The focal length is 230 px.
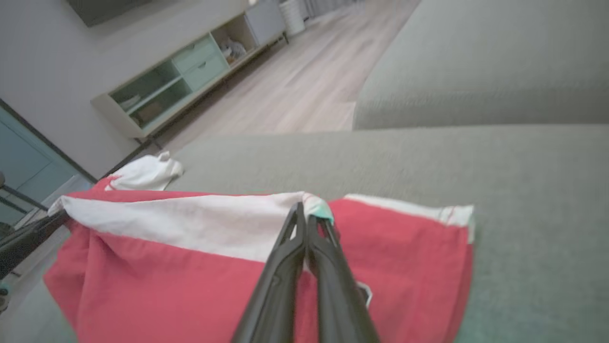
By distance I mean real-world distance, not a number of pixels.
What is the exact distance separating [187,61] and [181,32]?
51.3cm

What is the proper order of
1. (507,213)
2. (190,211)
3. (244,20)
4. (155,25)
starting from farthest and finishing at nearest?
(244,20), (155,25), (190,211), (507,213)

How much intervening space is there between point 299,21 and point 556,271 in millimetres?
3403

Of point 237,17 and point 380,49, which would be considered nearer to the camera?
point 380,49

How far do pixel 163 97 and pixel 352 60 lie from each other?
1616mm

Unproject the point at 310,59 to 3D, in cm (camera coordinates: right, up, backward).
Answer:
(4.5, 108.0, -192.8)

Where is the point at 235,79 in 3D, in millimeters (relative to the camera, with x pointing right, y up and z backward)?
(-742, 1180, -2489)

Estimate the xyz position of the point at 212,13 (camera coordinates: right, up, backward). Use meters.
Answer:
(-0.927, 1.773, -2.300)

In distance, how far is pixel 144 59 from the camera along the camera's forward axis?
75.43 inches

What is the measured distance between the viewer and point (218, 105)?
2.047 metres

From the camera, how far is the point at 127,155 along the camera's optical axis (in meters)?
1.935

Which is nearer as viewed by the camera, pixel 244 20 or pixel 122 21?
pixel 122 21

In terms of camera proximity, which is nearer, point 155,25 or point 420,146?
point 420,146

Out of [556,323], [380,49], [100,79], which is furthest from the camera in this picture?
[100,79]

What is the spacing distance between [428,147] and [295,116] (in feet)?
3.718

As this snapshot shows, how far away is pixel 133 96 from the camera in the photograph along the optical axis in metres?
1.842

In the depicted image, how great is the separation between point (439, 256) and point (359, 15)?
293.2cm

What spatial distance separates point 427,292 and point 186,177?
15.24 inches

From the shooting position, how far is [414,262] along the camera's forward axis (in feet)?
0.492

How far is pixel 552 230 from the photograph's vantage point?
0.138 metres

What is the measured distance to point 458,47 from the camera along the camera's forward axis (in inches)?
14.92

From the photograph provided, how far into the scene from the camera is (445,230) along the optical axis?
15.6 cm

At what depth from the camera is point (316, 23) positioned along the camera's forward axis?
2.939 meters
